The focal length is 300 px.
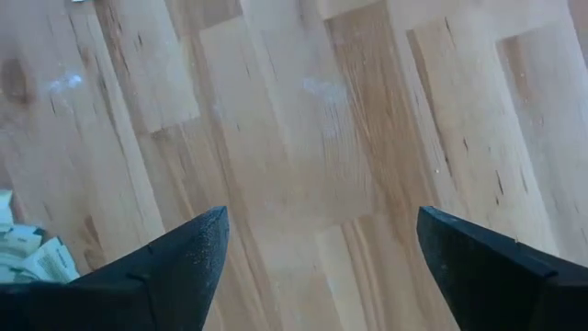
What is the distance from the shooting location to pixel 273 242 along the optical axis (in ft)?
0.594

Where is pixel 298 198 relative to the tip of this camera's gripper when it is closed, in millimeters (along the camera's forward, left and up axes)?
(70, 10, 0)

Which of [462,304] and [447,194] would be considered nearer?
[462,304]

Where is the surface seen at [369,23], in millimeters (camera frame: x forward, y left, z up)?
(175, -42, 84)

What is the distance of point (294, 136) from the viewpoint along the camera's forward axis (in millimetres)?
179

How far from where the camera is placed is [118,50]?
184 mm

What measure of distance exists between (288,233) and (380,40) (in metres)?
0.126

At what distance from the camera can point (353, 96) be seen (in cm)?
17.6

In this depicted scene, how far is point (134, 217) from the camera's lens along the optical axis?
186 millimetres

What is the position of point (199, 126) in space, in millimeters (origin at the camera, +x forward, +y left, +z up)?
(182, 60, 25)

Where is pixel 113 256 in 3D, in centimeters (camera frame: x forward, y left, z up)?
(18.8, 11.7, -5.7)

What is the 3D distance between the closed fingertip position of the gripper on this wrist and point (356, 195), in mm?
72

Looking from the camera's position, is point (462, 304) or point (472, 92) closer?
point (462, 304)

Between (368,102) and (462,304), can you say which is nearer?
(462,304)

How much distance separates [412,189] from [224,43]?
0.469ft

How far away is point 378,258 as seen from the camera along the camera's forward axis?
177 mm

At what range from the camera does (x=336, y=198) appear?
0.178 m

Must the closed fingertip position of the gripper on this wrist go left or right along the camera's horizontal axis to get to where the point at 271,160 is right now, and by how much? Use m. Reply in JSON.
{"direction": "left", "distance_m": 0.027}

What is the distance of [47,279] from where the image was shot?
0.610 ft

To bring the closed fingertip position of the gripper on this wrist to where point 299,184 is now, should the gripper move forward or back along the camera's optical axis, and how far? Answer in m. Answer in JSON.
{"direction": "forward", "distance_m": 0.070}

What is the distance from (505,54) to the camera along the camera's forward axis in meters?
0.170

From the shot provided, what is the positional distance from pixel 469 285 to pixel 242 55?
162mm

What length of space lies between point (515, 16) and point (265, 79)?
0.149 meters

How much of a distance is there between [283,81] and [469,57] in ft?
0.357

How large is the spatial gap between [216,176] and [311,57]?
0.092m
